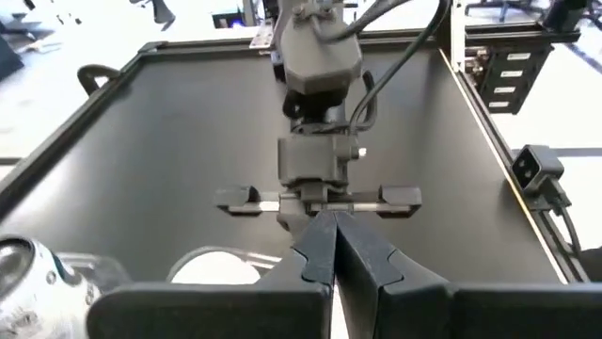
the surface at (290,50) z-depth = 22.9 cm
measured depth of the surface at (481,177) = 41.0 cm
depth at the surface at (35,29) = 331.7 cm
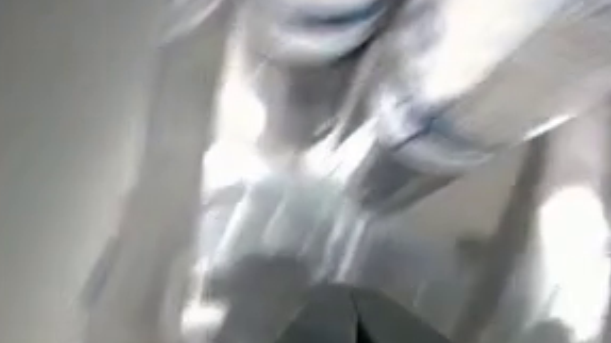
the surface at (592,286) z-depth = 24.3 cm
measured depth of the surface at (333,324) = 8.7 cm
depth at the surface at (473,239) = 24.1 cm
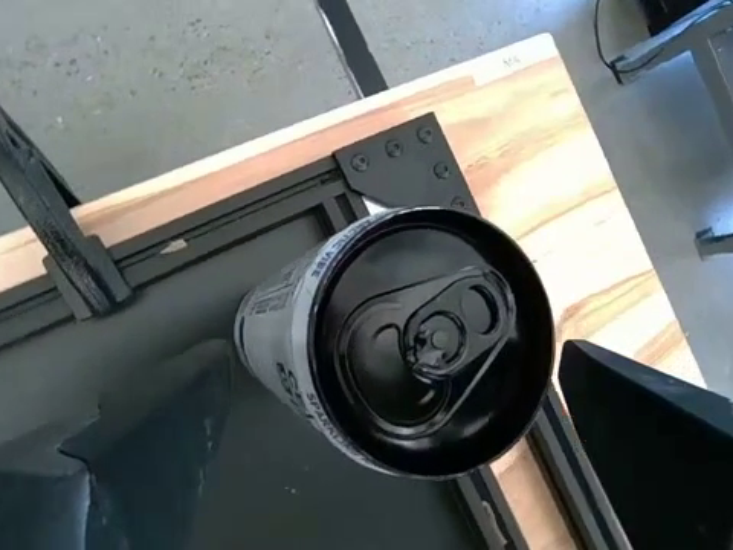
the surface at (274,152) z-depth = 25.2 cm
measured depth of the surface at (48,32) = 95.3 cm
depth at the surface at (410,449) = 9.8 cm
